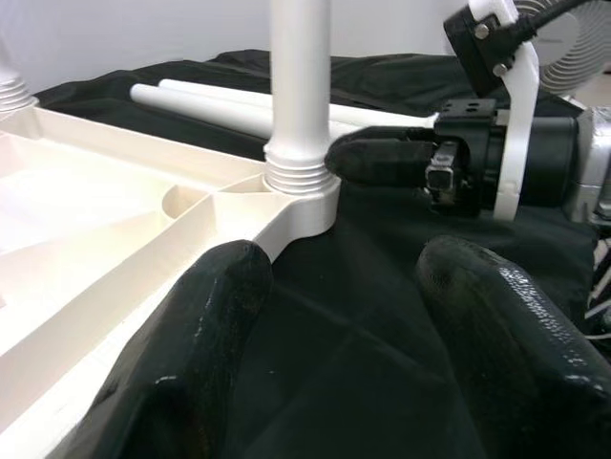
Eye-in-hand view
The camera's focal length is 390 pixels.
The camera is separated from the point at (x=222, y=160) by 12 in.
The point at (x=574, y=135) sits 7 in from the camera.
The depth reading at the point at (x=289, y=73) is 9 in.
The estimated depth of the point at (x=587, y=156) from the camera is 7 in.
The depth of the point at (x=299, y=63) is 9 in.
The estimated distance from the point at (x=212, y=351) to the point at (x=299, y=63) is 8 in.
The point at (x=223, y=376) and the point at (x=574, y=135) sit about 8 in from each other.
